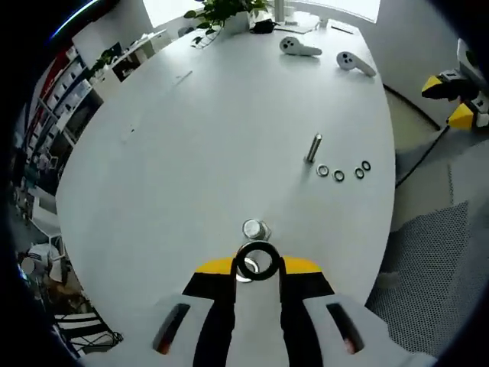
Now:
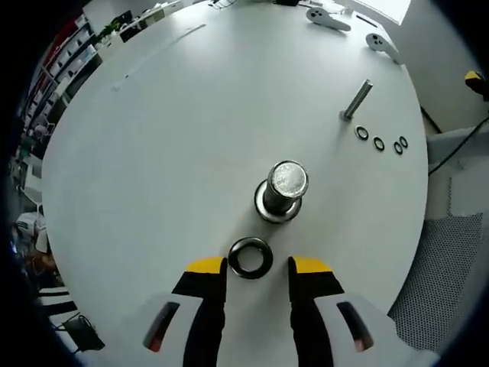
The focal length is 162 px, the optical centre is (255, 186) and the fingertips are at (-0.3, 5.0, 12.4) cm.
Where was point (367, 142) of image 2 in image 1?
[328, 177]
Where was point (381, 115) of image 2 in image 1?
[344, 145]
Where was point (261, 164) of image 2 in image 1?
[246, 206]
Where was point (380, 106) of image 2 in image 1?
[343, 136]
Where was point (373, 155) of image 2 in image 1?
[334, 187]
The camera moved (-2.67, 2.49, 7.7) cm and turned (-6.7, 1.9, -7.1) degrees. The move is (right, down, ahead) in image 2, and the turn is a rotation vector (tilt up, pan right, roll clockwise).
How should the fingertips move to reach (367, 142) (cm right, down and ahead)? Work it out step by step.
Same point in image 1: (328, 177)
Lens distortion: too large to triangulate
Estimated depth ≈ 15.1 cm
Right of the camera ≈ 13.1 cm
Down from the camera ≈ -5.1 cm
Offset = (right, down, depth) - fingertips = (13.1, -5.1, 15.1) - (-0.3, 5.0, 12.4) = (13.4, -10.1, 2.7) cm
Would the fingertips close on that exact spot? no
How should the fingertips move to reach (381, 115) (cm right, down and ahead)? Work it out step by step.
Same point in image 1: (344, 145)
Lens distortion: too large to triangulate
Estimated depth ≈ 16.3 cm
Right of the camera ≈ 18.1 cm
Down from the camera ≈ -10.2 cm
Offset = (right, down, depth) - fingertips = (18.1, -10.2, 16.3) - (-0.3, 5.0, 12.4) = (18.4, -15.2, 3.9) cm
Would the fingertips close on that exact spot? no
